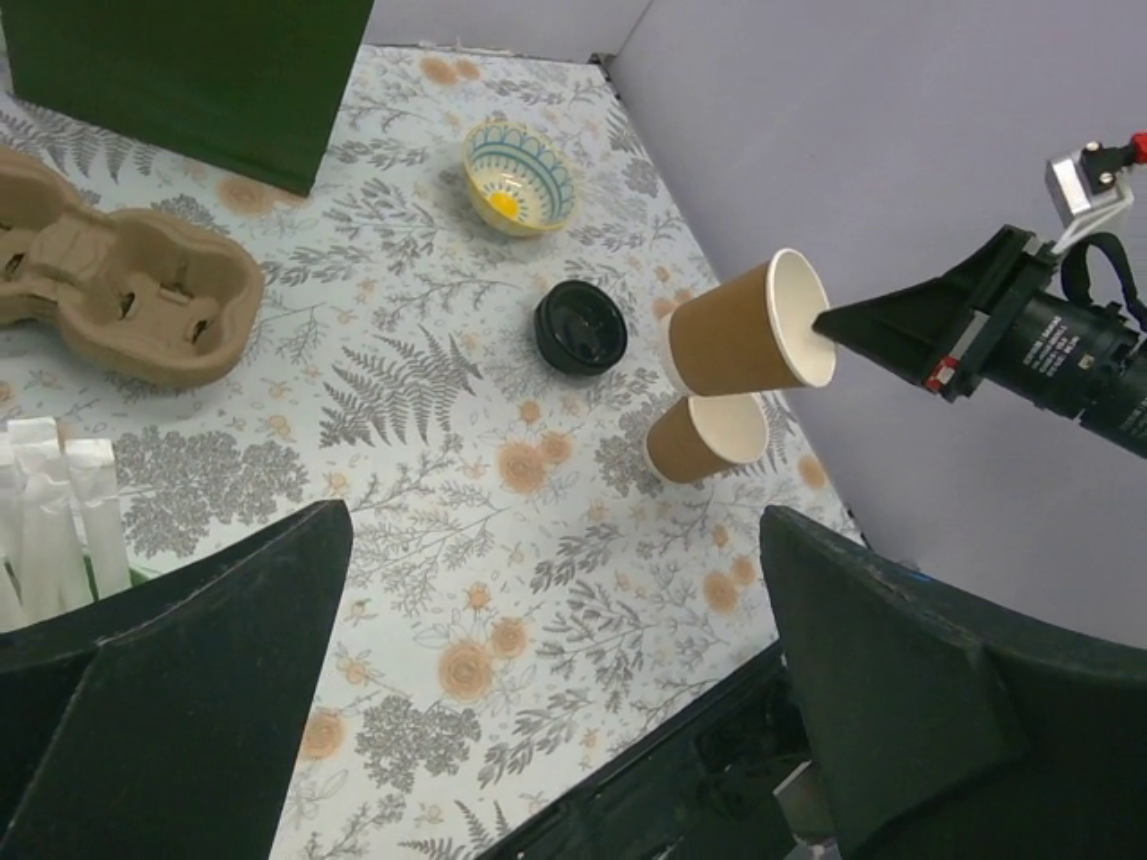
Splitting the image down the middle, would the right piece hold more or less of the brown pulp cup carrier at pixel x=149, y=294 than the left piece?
less
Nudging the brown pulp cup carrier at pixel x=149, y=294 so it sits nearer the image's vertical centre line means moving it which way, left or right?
right
